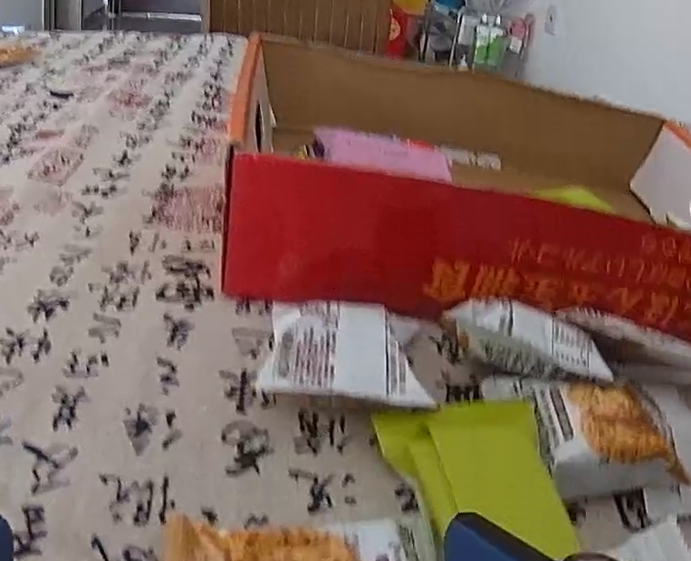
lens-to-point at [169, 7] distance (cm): 434.6
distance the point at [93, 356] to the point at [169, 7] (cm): 466.9
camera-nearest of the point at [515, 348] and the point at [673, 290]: point at [515, 348]
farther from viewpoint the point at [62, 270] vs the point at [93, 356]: point at [62, 270]
